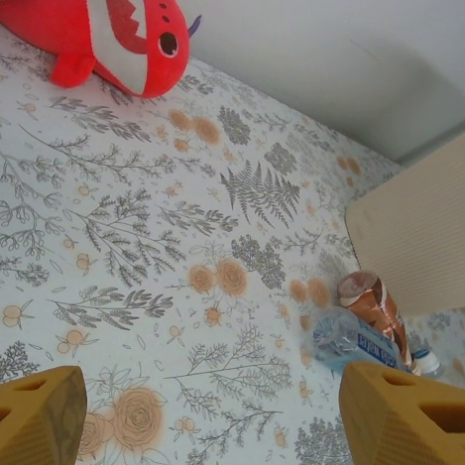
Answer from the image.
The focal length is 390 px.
Input: How far do the fingertips need to slide left or right to match up with the red plush toy @ (110, 40)? (Unit: centimetres)
Output: 9.3cm left
Input: Where does the blue-labelled bottle @ (353, 342) sit, left or right, with respect to the gripper?
Output: right
Input: If we only count the gripper's forward direction, how far is the red plush toy @ (110, 40) from the fingertips? (Unit: centimetres)
Output: 33.0cm
Input: In the gripper's frame of reference, is the red plush toy @ (110, 40) up or down from the jaws' axis, and how much? (Unit: centimetres)
Output: 8.4cm up
